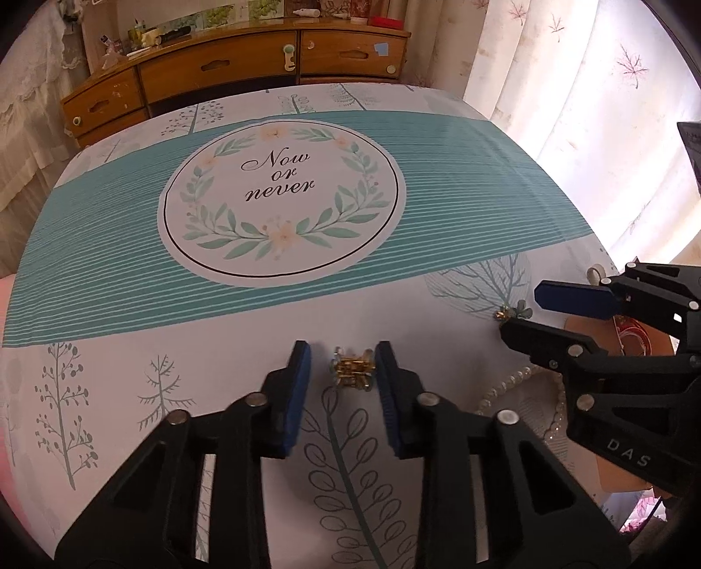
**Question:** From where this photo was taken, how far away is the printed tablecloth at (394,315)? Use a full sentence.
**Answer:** The scene depth at the printed tablecloth at (394,315) is 146 mm.

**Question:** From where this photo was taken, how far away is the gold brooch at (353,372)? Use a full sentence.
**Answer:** The scene depth at the gold brooch at (353,372) is 122 mm.

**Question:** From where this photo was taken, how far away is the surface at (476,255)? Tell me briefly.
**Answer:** The scene depth at the surface at (476,255) is 175 mm.

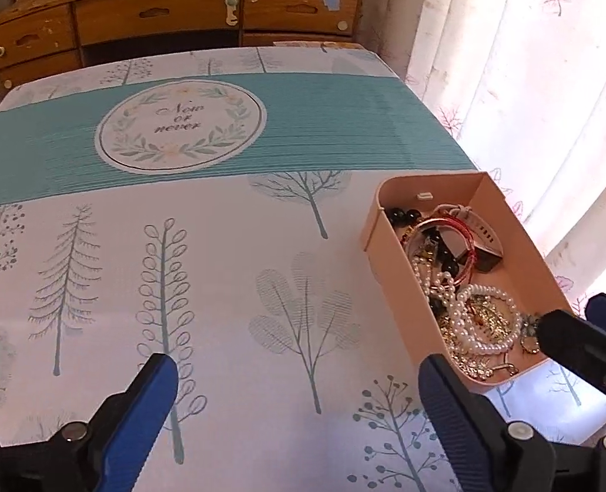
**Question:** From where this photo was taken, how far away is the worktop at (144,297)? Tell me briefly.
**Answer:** The scene depth at the worktop at (144,297) is 245 mm.

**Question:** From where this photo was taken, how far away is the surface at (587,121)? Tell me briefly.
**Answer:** The scene depth at the surface at (587,121) is 314 mm.

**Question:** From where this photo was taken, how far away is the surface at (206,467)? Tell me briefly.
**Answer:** The scene depth at the surface at (206,467) is 179 mm.

